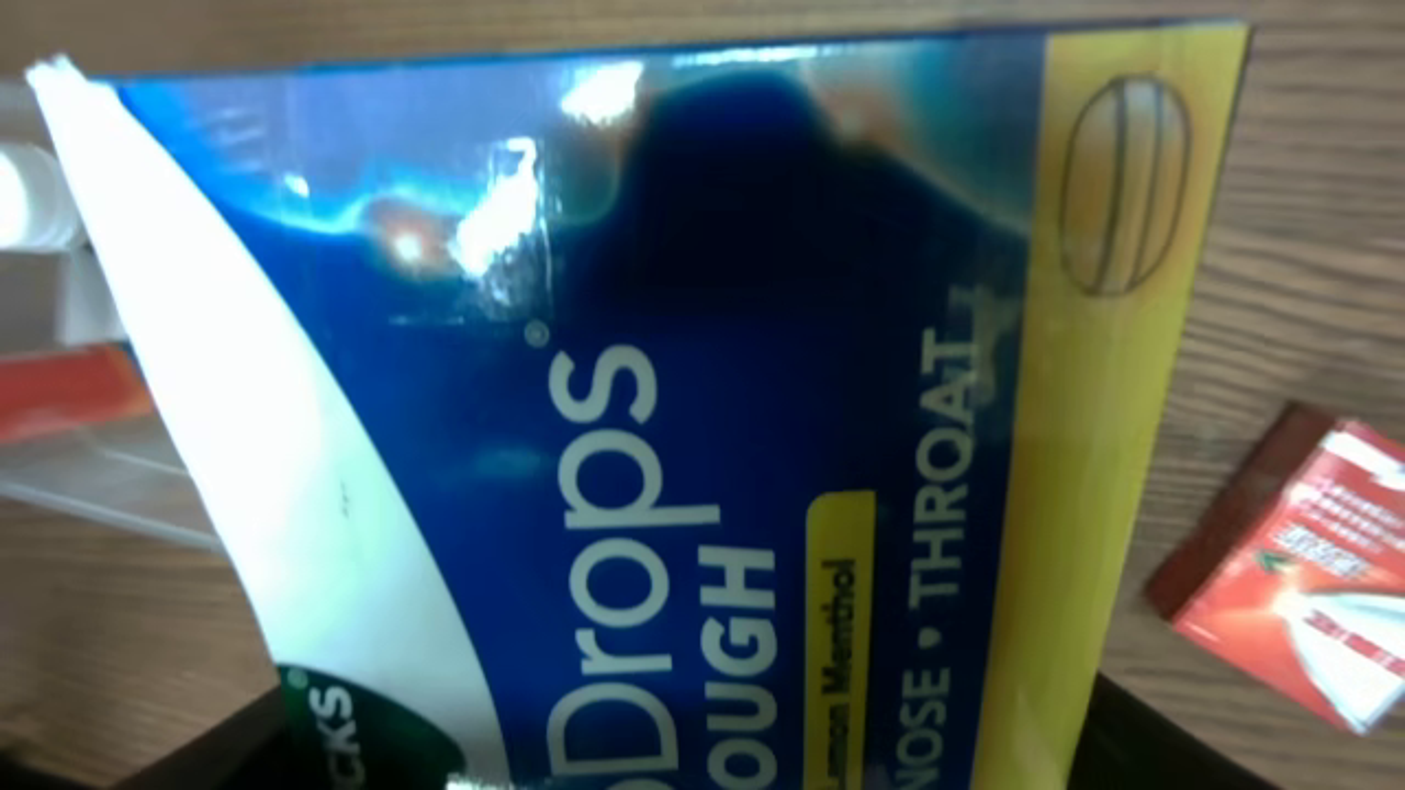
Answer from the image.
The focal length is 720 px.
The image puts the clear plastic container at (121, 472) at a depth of 35cm.
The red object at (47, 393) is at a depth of 24cm.
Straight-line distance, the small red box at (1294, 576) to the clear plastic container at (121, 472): 50cm.
